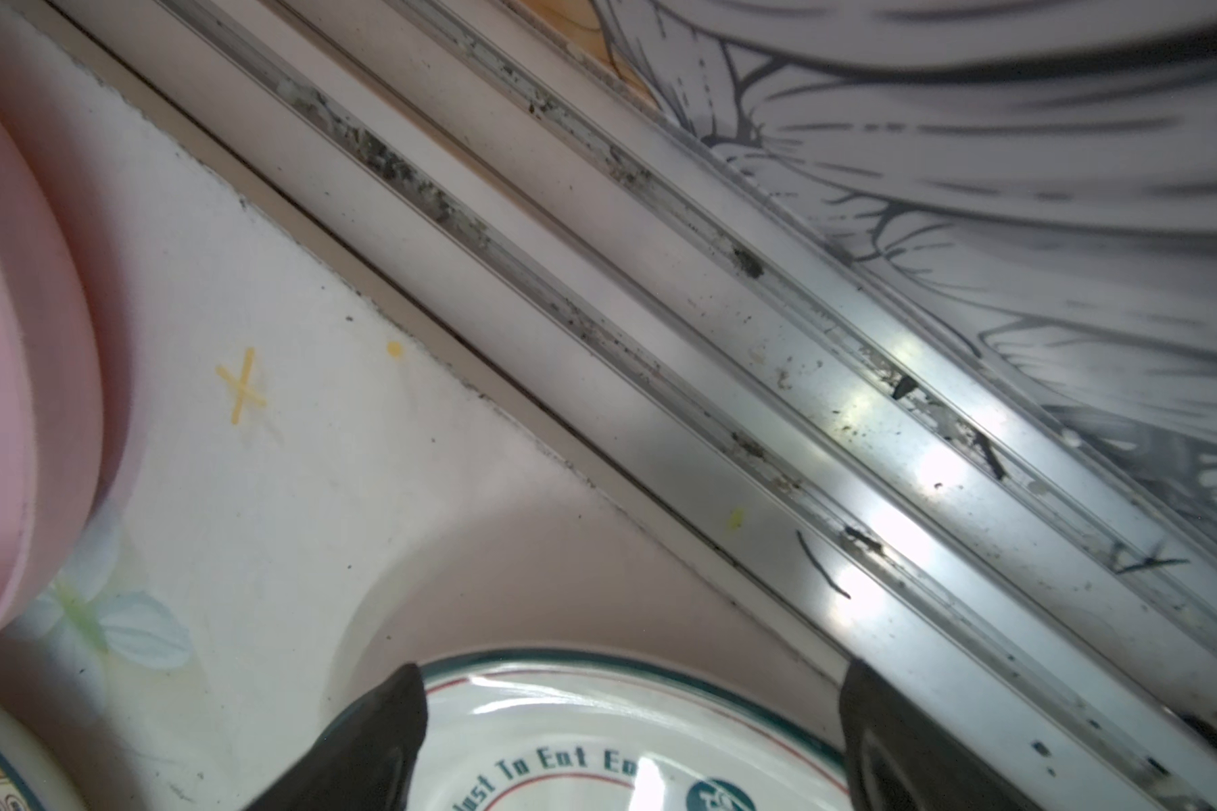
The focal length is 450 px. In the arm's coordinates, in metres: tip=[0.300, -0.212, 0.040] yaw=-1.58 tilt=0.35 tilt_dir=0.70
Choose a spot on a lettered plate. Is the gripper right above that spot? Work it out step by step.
Lettered plate: at (560, 730)
Spot straight below the gripper: (634, 662)
Offset right in the image ≈ -0.023 m
Offset up in the image ≈ -0.030 m
Image right, in the arm's axes = (cos(yaw), sin(yaw)) = (cos(-1.58), sin(-1.58)) = (-0.009, -1.000)
Image up, in the arm's axes = (-sin(yaw), cos(yaw)) = (1.000, -0.009)
Move = offset right · image right + offset up · image up = -0.023 · (-0.009, -1.000) + (-0.030) · (1.000, -0.009) = (-0.030, 0.023) m
Goal = tip + move = (0.300, -0.212) + (-0.030, 0.023) = (0.270, -0.189) m
Length of the move = √((-0.030)² + 0.023²) = 0.038 m
Lined up (within 0.02 m)? 0.038 ≥ 0.02, so no
